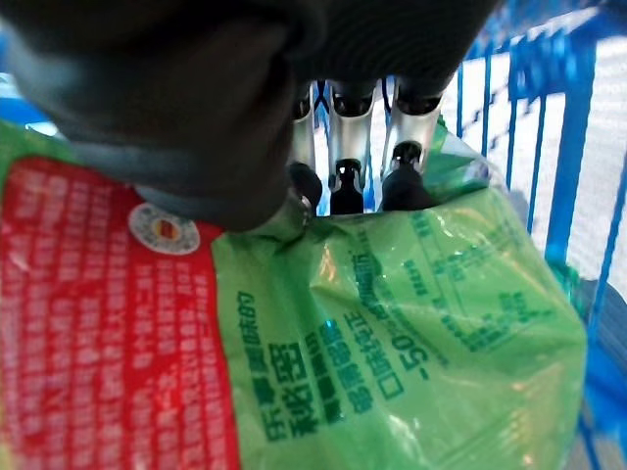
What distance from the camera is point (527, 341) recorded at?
82mm

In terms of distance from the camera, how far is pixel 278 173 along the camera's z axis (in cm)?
7.4

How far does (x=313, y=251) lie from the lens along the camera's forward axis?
9.1 centimetres

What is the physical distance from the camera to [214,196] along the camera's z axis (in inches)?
2.66

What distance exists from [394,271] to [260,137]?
0.05 meters

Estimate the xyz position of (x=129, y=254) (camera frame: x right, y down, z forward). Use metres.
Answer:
(-0.036, 0.001, 0.066)

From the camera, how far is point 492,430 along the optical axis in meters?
0.07

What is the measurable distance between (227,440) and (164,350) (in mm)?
22

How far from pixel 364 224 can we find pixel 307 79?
44 mm

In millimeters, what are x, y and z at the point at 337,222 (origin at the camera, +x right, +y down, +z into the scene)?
(12, -9, 98)

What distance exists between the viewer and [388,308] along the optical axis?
84mm

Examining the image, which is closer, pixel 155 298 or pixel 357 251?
pixel 155 298

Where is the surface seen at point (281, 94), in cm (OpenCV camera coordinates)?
(-0.3, -3.0, 6.0)

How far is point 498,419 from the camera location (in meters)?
0.07

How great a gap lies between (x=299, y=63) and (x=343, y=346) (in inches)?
2.60

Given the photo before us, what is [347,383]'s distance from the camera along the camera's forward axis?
7.5 cm

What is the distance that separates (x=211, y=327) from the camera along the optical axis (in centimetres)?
6.7

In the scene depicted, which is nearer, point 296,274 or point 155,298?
point 155,298

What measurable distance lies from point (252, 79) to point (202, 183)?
0.071 ft

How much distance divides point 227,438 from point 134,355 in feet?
0.08
